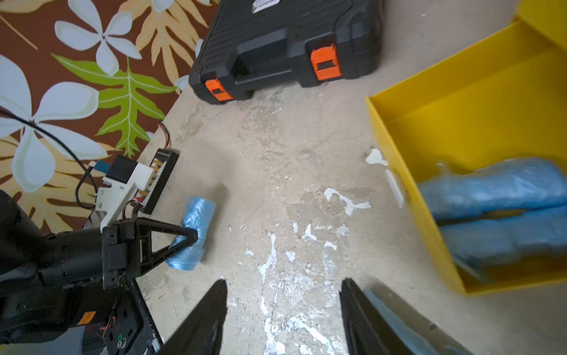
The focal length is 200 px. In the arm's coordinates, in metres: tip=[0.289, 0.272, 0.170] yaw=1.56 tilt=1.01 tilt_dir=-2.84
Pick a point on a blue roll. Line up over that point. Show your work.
Blue roll: pixel (489, 193)
Spot straight below the gripper: (346, 288)
Gap right in the image ≈ 0.134 m
Gap up in the image ≈ 0.067 m
Image right, in the arm's axes = (cos(yaw), sin(yaw)) = (cos(1.56), sin(1.56)) = (0.011, 1.000)
Image up, in the arm's axes = (-sin(yaw), cos(yaw)) = (-1.000, 0.011)
Move = gap right · image right + gap up · image up = 0.134 · (0.011, 1.000) + 0.067 · (-1.000, 0.011) = (-0.066, 0.135) m
New position = tip + move = (0.289, 0.272) + (-0.066, 0.135) = (0.223, 0.407) m
Distance to move = √((-0.066)² + 0.135²) = 0.150 m
Lined up before moving (within 0.02 m)? 0.150 ≥ 0.02, so no
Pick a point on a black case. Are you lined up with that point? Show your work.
Black case: pixel (257, 48)
Spot straight below the gripper: (346, 288)
Gap right in the image ≈ -0.090 m
Gap up in the image ≈ 0.347 m
Image right, in the arm's axes = (cos(yaw), sin(yaw)) = (cos(1.56), sin(1.56)) = (0.011, 1.000)
Image up, in the arm's axes = (-sin(yaw), cos(yaw)) = (-1.000, 0.011)
Move = gap right · image right + gap up · image up = -0.090 · (0.011, 1.000) + 0.347 · (-1.000, 0.011) = (-0.348, -0.086) m
New position = tip + move = (0.289, 0.272) + (-0.348, -0.086) = (-0.059, 0.186) m
Distance to move = √((-0.348)² + (-0.086)²) = 0.358 m
Lined up (within 0.02 m)? 0.358 ≥ 0.02, so no
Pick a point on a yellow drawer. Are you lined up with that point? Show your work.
Yellow drawer: pixel (479, 111)
Spot straight below the gripper: (346, 288)
Gap right in the image ≈ 0.167 m
Gap up in the image ≈ 0.161 m
Image right, in the arm's axes = (cos(yaw), sin(yaw)) = (cos(1.56), sin(1.56)) = (0.011, 1.000)
Image up, in the arm's axes = (-sin(yaw), cos(yaw)) = (-1.000, 0.011)
Move = gap right · image right + gap up · image up = 0.167 · (0.011, 1.000) + 0.161 · (-1.000, 0.011) = (-0.159, 0.169) m
New position = tip + move = (0.289, 0.272) + (-0.159, 0.169) = (0.130, 0.441) m
Distance to move = √((-0.159)² + 0.169²) = 0.232 m
Lined up (within 0.02 m)? 0.232 ≥ 0.02, so no
